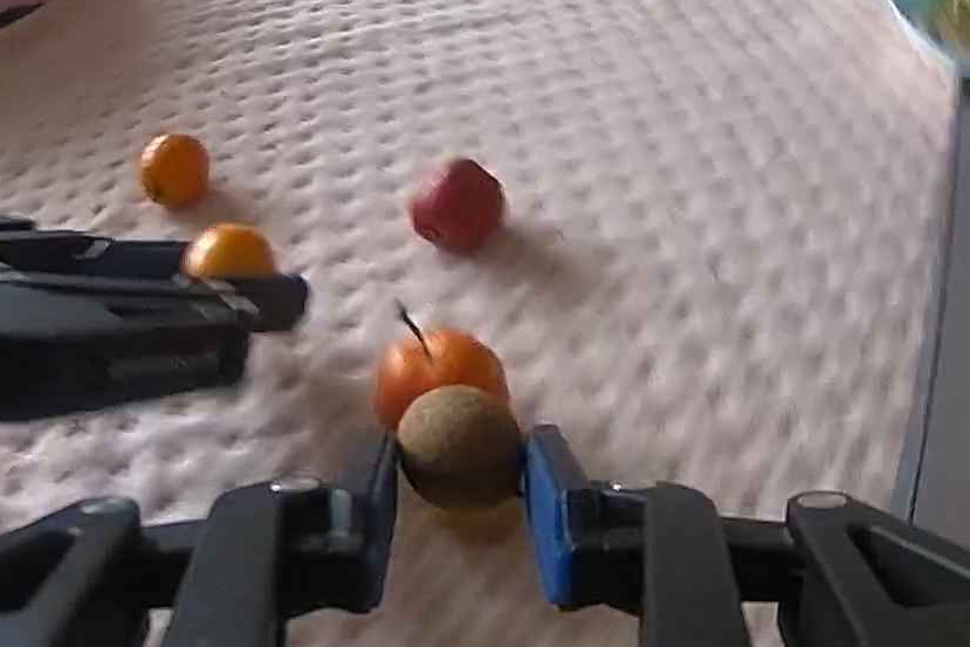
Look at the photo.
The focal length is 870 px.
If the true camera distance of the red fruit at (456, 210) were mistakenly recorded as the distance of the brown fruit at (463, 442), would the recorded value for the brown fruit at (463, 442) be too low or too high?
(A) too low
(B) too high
(B)
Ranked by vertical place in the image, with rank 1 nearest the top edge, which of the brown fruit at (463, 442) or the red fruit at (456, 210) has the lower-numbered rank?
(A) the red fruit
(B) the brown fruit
(A)
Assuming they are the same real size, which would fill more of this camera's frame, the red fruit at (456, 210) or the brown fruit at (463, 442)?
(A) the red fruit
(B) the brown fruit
(B)
